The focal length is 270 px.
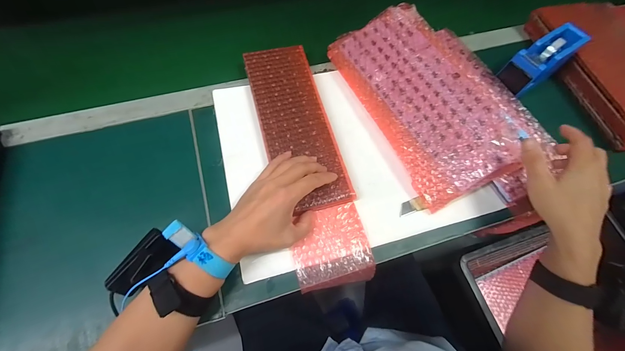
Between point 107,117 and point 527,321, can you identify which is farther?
point 107,117

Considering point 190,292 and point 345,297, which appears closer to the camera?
point 190,292

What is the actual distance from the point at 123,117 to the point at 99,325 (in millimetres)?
283

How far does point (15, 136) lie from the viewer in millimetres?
387

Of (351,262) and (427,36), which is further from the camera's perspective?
(427,36)

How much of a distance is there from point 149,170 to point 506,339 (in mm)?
526

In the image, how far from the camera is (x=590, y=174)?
11.87 inches

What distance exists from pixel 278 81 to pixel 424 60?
0.767ft

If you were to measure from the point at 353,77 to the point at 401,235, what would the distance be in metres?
0.26

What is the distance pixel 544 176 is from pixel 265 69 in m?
0.40

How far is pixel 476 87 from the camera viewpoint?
1.324 ft

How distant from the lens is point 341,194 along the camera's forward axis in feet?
1.19

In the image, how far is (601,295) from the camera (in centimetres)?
29.8

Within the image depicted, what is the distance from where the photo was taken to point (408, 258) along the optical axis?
629 mm

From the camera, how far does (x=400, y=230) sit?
14.23 inches

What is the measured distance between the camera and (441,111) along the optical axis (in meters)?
0.40

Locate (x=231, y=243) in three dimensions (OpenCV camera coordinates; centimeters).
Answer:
(-8.7, 7.3, 29.3)

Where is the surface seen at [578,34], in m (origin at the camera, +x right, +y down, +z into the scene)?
(0.419, -0.222, 0.428)

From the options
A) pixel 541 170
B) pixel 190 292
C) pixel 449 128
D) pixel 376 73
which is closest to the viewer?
pixel 190 292

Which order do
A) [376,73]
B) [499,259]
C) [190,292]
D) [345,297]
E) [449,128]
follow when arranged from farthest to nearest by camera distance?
[345,297]
[499,259]
[376,73]
[449,128]
[190,292]

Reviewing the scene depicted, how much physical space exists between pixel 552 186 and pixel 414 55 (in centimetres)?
26.7

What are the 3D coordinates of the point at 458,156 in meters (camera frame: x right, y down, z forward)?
(0.201, -0.026, 0.376)

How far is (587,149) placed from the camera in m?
0.32
